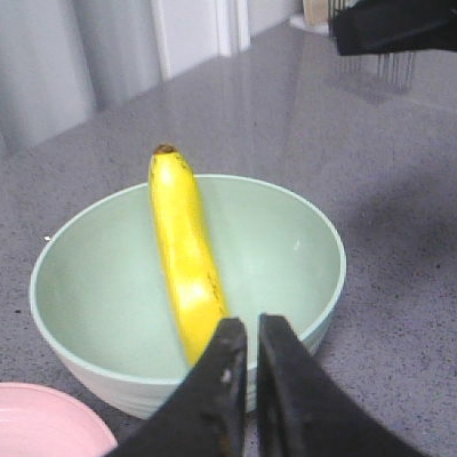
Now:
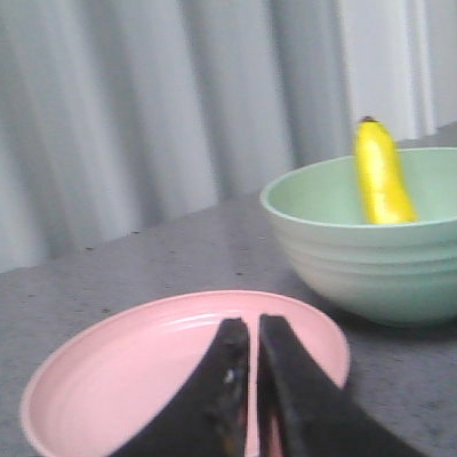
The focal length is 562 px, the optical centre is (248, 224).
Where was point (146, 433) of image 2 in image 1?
on the gripper
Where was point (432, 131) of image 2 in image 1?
[246, 43]
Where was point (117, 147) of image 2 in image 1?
out of view
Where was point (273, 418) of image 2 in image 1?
on the gripper
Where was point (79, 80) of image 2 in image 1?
out of view
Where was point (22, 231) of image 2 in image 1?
out of view
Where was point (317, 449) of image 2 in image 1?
on the gripper
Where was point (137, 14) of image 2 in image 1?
out of view
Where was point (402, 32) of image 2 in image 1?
out of view
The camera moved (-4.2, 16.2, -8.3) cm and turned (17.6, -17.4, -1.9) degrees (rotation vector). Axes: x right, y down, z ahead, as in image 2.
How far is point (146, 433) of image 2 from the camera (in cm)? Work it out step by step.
In image 1: it moves with the camera, so can't triangulate
Depth ~ 7.0 cm
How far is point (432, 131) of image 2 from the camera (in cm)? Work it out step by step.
In image 1: (246, 43)
Lens distortion: small
Without the rotation = (246, 43) rotated by (-17.6, 17.4, 1.9) degrees = (422, 222)
Disparity in y = 222 - 131 = 91 px
Pixels from centre = 222 - 224 = -2 px
Depth = (focal length * move down - pixels from centre * move ahead) / disparity = (562 * 16.2 - (-2) * (-8.3)) / 91 = (9104.4 - 16.6) / 91 = 9087.8 / 91 = 99.9 cm
